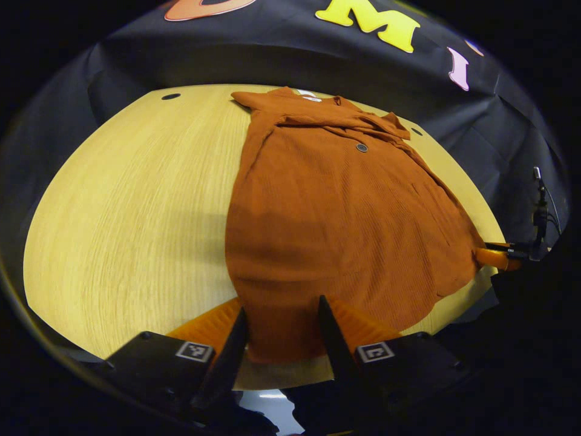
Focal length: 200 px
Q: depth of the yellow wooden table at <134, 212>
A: About 148 mm from the camera.
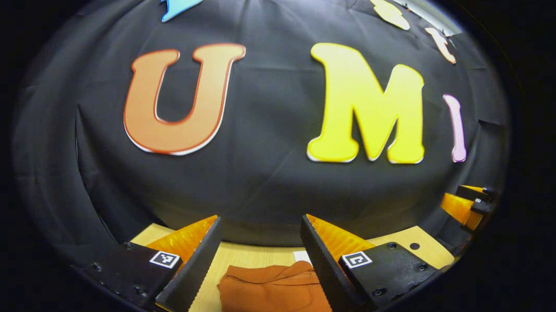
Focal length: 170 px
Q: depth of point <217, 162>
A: About 301 mm from the camera.
